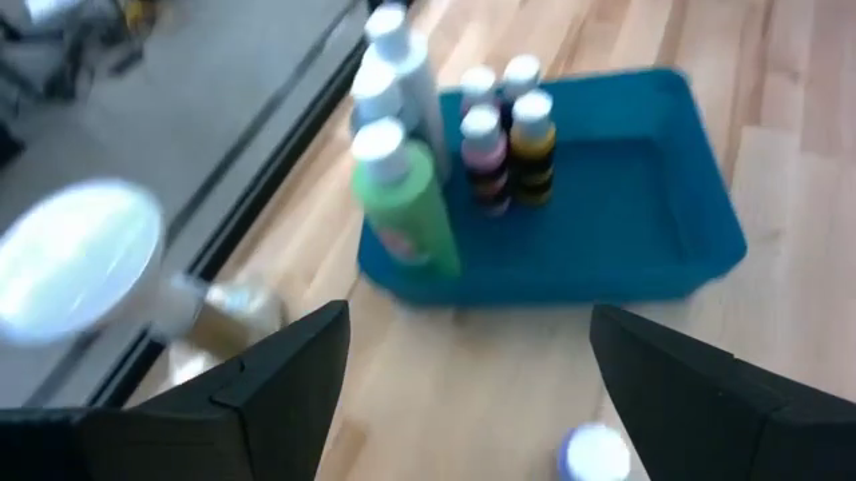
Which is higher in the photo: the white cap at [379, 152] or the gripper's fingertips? The white cap at [379, 152]
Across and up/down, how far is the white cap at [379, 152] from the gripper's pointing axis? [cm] Left by 3.8 cm; up by 2.4 cm
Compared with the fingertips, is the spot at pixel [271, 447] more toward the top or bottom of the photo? Bottom
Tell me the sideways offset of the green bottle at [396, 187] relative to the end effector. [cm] Left by 3.0 cm
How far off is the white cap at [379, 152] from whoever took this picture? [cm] Approx. 22.2 cm
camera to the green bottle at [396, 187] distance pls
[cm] Approx. 24.1 cm
